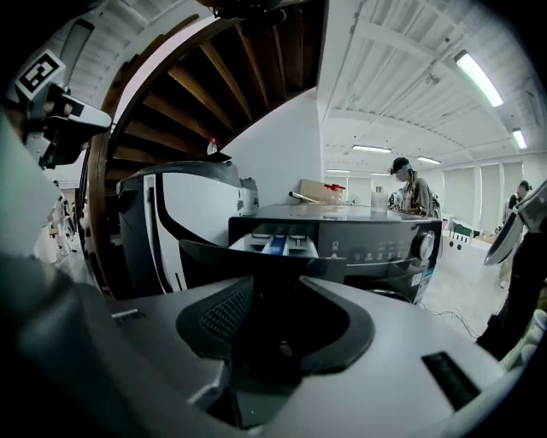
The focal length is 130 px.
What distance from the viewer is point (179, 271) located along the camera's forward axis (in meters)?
0.439

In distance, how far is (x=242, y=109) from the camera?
117.9 cm

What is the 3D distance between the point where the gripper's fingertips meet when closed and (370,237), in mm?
230

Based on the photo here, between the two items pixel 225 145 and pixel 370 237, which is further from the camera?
pixel 225 145

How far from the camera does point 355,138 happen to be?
2.810 metres

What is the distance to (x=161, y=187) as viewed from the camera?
0.407m

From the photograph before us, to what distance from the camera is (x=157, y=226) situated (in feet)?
1.366

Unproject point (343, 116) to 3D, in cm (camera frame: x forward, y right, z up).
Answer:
(188.1, 129.5, 182.8)

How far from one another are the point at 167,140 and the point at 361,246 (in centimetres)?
162.5

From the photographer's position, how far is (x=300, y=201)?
1.036 metres

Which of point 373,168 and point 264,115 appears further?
point 373,168

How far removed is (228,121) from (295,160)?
3.129ft

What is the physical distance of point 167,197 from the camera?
416mm

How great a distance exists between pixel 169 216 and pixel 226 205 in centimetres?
23.3

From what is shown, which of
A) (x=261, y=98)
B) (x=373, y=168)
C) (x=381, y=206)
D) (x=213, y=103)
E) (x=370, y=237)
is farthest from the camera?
(x=373, y=168)

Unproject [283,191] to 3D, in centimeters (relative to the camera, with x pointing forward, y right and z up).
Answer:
(166.9, 13.2, 31.7)

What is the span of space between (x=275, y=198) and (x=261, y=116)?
3.648 feet

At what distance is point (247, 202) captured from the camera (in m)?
1.179

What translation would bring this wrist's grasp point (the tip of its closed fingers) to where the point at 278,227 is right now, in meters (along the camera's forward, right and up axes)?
(0.144, 0.017, 0.030)

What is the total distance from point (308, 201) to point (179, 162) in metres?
0.895

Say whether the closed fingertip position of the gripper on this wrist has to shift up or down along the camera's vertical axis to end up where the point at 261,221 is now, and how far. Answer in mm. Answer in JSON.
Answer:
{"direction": "up", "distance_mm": 41}

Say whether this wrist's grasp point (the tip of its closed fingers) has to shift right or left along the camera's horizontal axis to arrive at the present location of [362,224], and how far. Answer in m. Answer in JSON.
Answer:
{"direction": "right", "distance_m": 0.180}

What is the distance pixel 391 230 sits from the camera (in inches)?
7.81

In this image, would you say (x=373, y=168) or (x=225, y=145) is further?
(x=373, y=168)

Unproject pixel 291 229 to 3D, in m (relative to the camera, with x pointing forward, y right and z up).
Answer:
(0.246, 0.034, -0.028)

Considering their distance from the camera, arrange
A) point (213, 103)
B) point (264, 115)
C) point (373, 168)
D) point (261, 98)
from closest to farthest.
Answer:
point (213, 103)
point (261, 98)
point (264, 115)
point (373, 168)

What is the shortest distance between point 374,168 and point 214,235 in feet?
21.545
